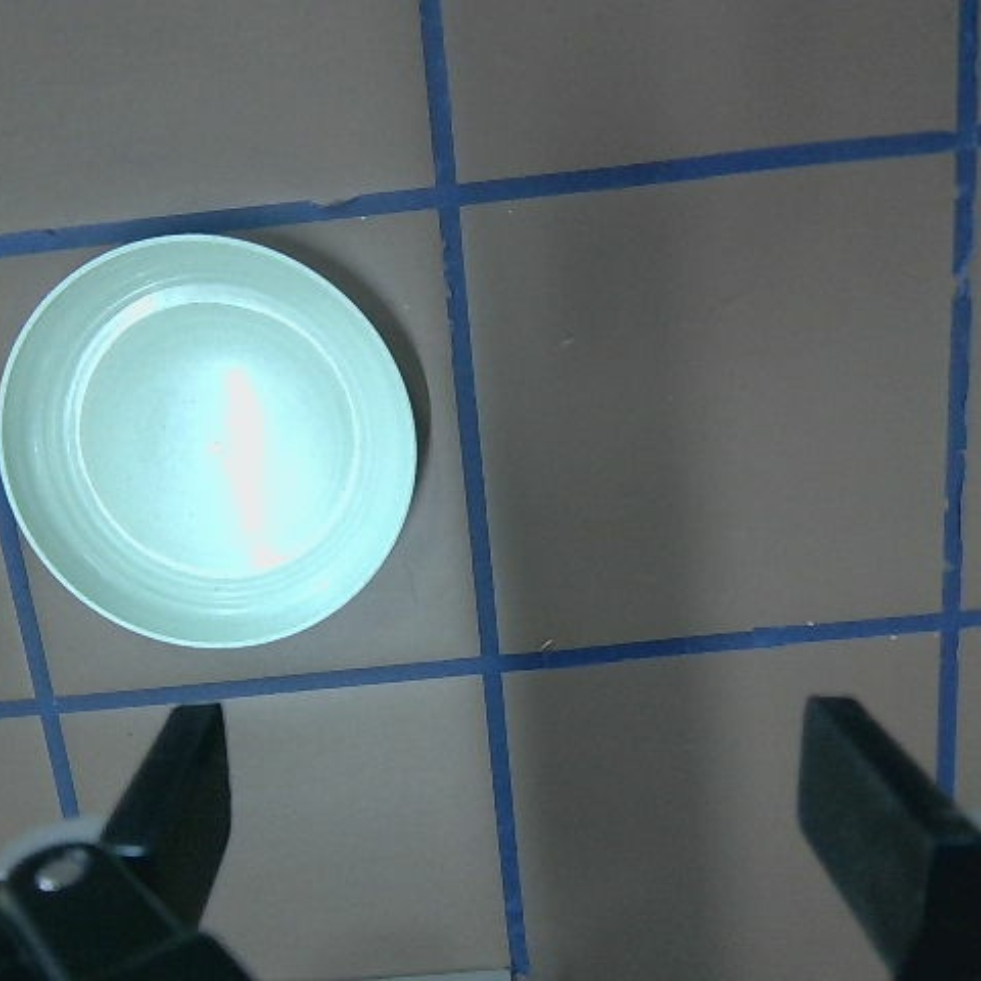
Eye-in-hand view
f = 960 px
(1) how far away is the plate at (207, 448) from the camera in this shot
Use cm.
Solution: Around 46.8 centimeters.
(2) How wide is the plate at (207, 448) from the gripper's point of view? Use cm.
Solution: Around 19.7 centimeters.
